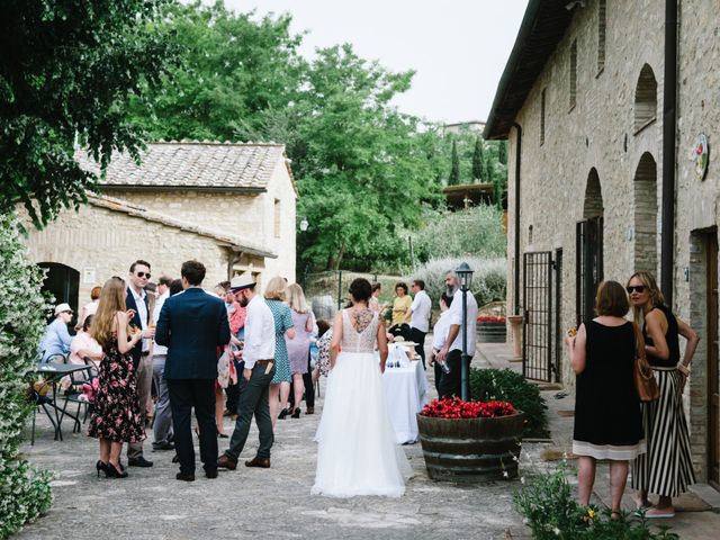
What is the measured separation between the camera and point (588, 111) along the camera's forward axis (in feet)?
41.5

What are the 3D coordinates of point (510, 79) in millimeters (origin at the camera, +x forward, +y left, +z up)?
(17641, -2917, 3703)

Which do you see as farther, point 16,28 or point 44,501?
point 16,28

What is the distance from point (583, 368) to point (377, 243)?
37148 millimetres

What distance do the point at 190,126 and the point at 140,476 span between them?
3437 cm

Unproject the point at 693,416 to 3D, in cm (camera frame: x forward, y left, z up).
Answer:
(757, -278, -122)

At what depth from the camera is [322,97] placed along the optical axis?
137 ft

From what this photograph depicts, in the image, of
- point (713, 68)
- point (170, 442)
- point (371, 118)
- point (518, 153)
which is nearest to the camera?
point (713, 68)

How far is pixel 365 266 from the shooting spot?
45.2 meters

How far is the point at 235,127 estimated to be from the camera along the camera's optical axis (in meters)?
39.7

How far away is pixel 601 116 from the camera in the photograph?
11766mm

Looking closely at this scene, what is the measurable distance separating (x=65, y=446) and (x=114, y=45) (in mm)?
6463

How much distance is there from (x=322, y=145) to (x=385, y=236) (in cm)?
519

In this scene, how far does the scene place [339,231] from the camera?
38.7 meters

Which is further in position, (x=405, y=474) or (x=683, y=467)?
(x=405, y=474)

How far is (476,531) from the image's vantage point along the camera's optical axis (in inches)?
240

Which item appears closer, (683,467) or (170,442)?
(683,467)

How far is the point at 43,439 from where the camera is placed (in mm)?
10273

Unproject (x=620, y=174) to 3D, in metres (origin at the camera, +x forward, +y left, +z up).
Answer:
(10.62, -3.05, 1.11)

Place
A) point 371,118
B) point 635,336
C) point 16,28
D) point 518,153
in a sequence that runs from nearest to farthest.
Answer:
point 635,336
point 16,28
point 518,153
point 371,118

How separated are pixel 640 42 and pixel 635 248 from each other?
2.18 metres

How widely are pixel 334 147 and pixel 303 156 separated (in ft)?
5.18

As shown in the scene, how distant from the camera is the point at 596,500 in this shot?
6.93m
